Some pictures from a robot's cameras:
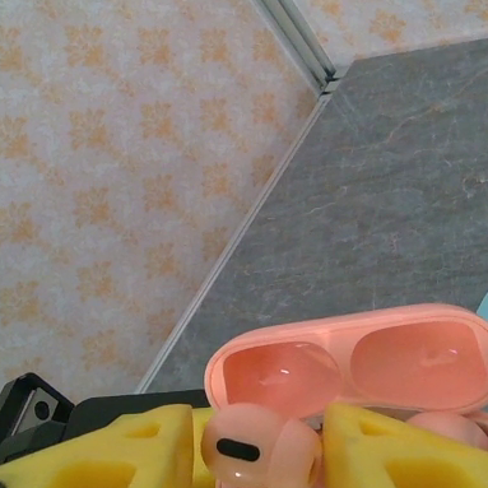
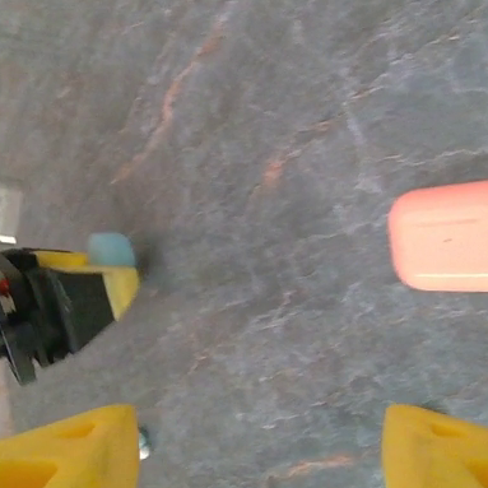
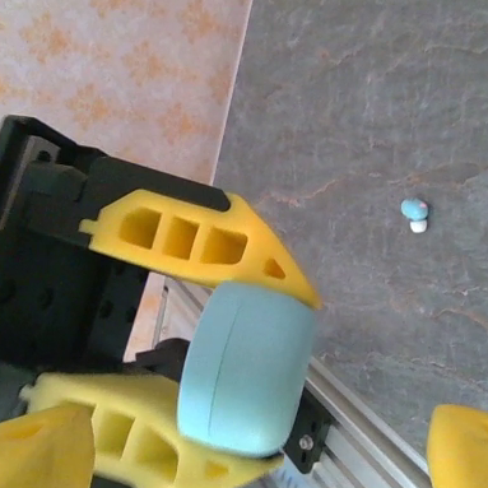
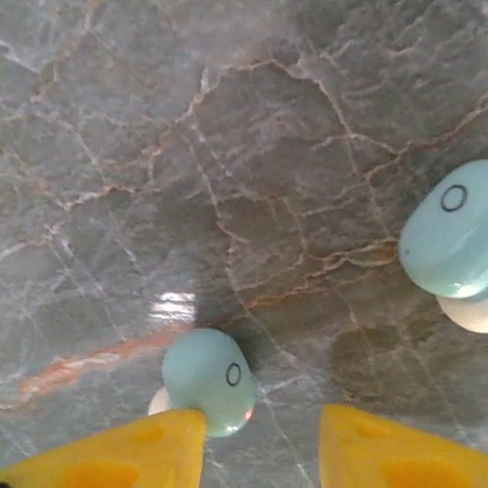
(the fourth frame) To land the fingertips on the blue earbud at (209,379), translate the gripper 0.010 metres to the left, 0.009 metres up and 0.003 metres forward.
